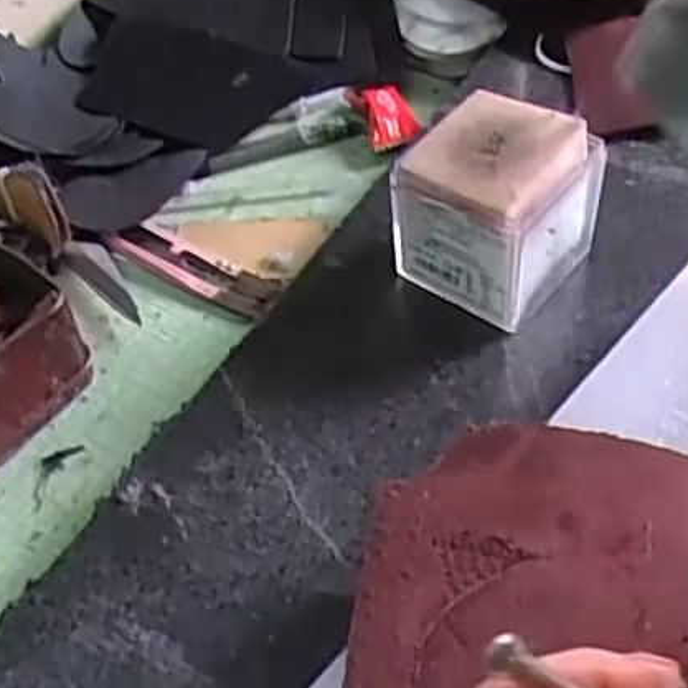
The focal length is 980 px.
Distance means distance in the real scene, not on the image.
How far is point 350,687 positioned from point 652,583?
0.08m

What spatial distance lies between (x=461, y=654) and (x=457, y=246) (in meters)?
0.15

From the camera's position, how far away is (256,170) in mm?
453

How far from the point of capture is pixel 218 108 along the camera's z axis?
478 mm

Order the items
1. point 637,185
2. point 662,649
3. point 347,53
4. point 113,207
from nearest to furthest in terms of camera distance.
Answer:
point 662,649 < point 637,185 < point 113,207 < point 347,53

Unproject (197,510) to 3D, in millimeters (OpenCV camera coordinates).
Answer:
(-46, 53, 316)

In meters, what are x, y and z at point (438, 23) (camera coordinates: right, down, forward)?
(0.046, -0.157, 0.480)

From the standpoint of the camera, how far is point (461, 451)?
0.29 meters

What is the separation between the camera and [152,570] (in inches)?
11.99

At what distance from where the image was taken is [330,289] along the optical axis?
0.38 metres

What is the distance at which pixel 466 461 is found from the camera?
0.28 meters

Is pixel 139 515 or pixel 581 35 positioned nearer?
pixel 139 515

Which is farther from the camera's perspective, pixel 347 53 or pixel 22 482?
pixel 347 53

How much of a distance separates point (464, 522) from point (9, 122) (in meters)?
0.29

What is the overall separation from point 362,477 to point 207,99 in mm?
236

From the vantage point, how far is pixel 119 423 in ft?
1.23

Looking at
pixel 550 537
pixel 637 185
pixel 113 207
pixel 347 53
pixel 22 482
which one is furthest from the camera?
pixel 347 53

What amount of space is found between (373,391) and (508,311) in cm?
5.7

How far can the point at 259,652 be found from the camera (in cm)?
28.4

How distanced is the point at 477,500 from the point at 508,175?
11.4cm

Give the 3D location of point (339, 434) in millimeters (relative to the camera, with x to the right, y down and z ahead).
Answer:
(-1, 31, 332)

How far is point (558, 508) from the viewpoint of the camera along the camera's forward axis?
0.871 ft

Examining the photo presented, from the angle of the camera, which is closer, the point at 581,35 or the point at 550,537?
the point at 550,537
